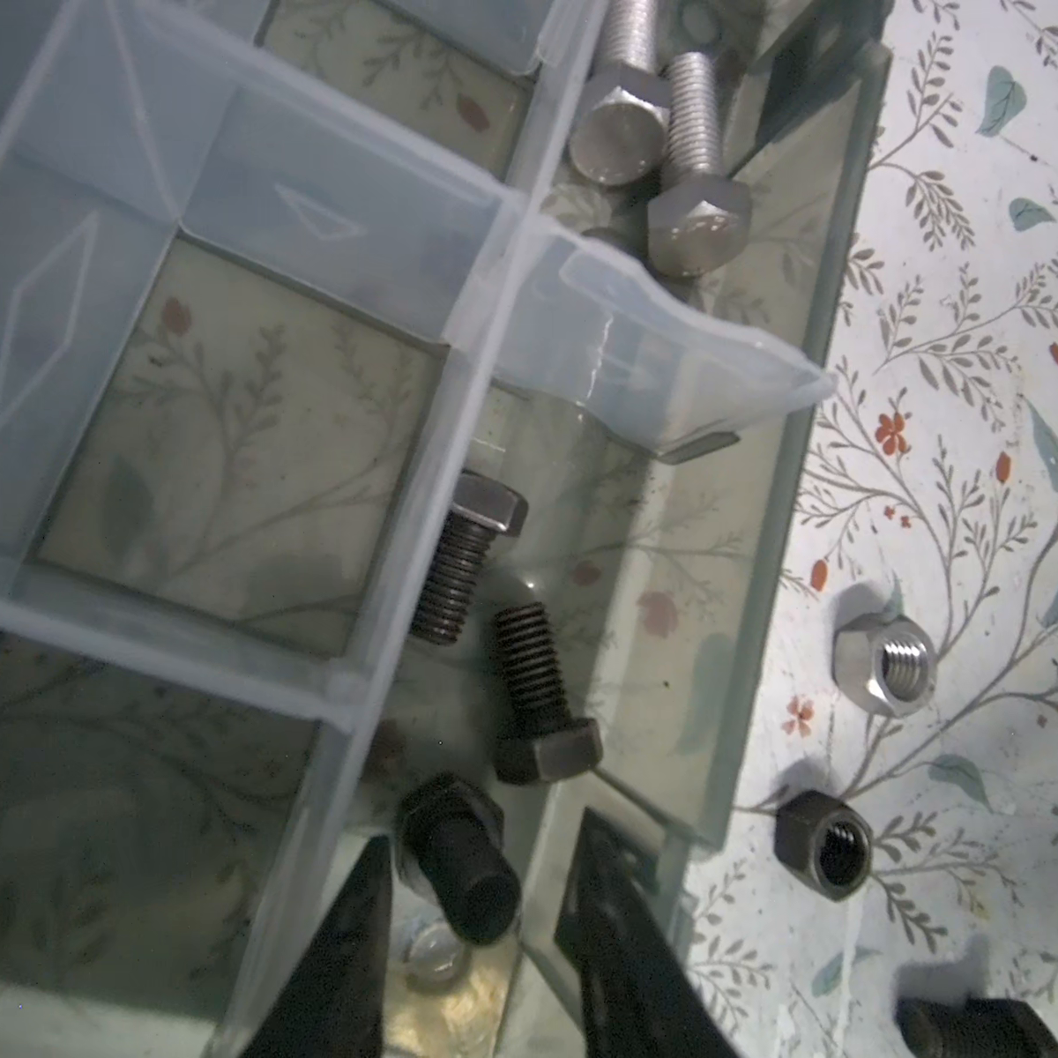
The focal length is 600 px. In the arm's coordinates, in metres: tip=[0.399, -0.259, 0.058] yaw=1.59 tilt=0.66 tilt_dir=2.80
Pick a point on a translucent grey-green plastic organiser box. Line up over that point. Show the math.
Translucent grey-green plastic organiser box: at (156, 134)
Going straight down, the gripper lands at: (460, 846)
Error right in the image ≈ -0.055 m
Error up in the image ≈ 0.111 m
Image right, in the arm's axes = (cos(yaw), sin(yaw)) = (cos(1.59), sin(1.59)) = (-0.019, 1.000)
Image up, in the arm's axes = (-sin(yaw), cos(yaw)) = (-1.000, -0.019)
Move = error right × image right + error up × image up = -0.055 × (-0.019, 1.000) + 0.111 × (-1.000, -0.019) = (-0.110, -0.057) m
Target = tip + move = (0.399, -0.259) + (-0.110, -0.057) = (0.289, -0.316) m
Distance to move = √((-0.110)² + (-0.057)²) = 0.124 m
Lined up before the move (within 0.02 m)? 0.124 ≥ 0.02, so no
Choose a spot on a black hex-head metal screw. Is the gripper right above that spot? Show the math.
Black hex-head metal screw: at (549, 747)
Going straight down, the gripper lands at: (460, 846)
Error right in the image ≈ 0.019 m
Error up in the image ≈ 0.014 m
Image right, in the arm's axes = (cos(yaw), sin(yaw)) = (cos(1.59), sin(1.59)) = (-0.019, 1.000)
Image up, in the arm's axes = (-sin(yaw), cos(yaw)) = (-1.000, -0.019)
Move = error right × image right + error up × image up = 0.019 × (-0.019, 1.000) + 0.014 × (-1.000, -0.019) = (-0.014, 0.019) m
Target = tip + move = (0.399, -0.259) + (-0.014, 0.019) = (0.385, -0.240) m
Distance to move = √((-0.014)² + 0.019²) = 0.024 m
Lined up (within 0.02 m)? 0.024 ≥ 0.02, so no
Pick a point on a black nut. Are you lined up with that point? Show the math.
Black nut: at (820, 828)
Going straight down, the gripper lands at: (460, 846)
Error right in the image ≈ 0.098 m
Error up in the image ≈ -0.012 m, ignoring height (the point only appears above the landing spot because of the viewpoint)
Image right, in the arm's axes = (cos(yaw), sin(yaw)) = (cos(1.59), sin(1.59)) = (-0.019, 1.000)
Image up, in the arm's axes = (-sin(yaw), cos(yaw)) = (-1.000, -0.019)
Move = error right × image right + error up × image up = 0.098 × (-0.019, 1.000) + (-0.012) × (-1.000, -0.019) = (0.010, 0.098) m
Target = tip + move = (0.399, -0.259) + (0.010, 0.098) = (0.409, -0.161) m
Distance to move = √(0.010² + 0.098²) = 0.099 m
Lined up (within 0.02 m)? 0.099 ≥ 0.02, so no
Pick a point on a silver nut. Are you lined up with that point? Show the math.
Silver nut: at (884, 651)
Going straight down, the gripper lands at: (460, 846)
Error right in the image ≈ 0.130 m
Error up in the image ≈ 0.029 m
Image right, in the arm's axes = (cos(yaw), sin(yaw)) = (cos(1.59), sin(1.59)) = (-0.019, 1.000)
Image up, in the arm's axes = (-sin(yaw), cos(yaw)) = (-1.000, -0.019)
Move = error right × image right + error up × image up = 0.130 × (-0.019, 1.000) + 0.029 × (-1.000, -0.019) = (-0.031, 0.129) m
Target = tip + move = (0.399, -0.259) + (-0.031, 0.129) = (0.368, -0.130) m
Distance to move = √((-0.031)² + 0.129²) = 0.133 m
Lined up (within 0.02 m)? 0.133 ≥ 0.02, so no
